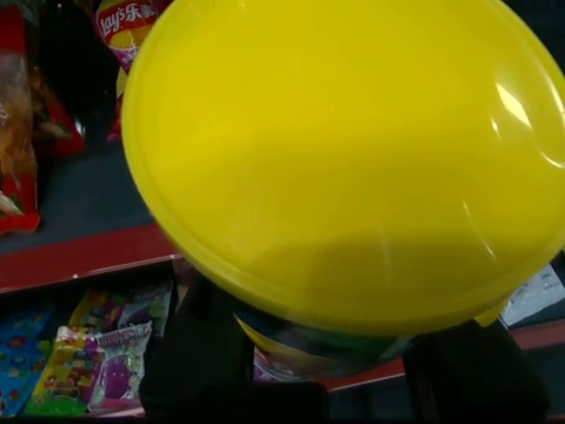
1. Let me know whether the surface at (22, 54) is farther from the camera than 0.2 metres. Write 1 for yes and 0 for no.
1
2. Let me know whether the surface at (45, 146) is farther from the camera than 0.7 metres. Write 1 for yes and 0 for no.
0
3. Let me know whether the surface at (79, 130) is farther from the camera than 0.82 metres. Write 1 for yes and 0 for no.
0
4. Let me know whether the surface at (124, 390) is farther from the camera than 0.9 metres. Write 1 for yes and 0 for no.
0
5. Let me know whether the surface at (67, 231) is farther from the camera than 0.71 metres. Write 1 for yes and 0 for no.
0
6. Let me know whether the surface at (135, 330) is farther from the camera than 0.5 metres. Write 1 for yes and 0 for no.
1
